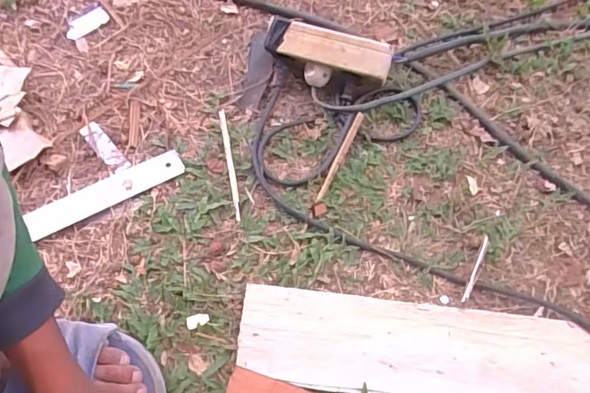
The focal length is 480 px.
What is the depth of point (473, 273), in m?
0.53
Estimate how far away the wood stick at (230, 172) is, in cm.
58.8
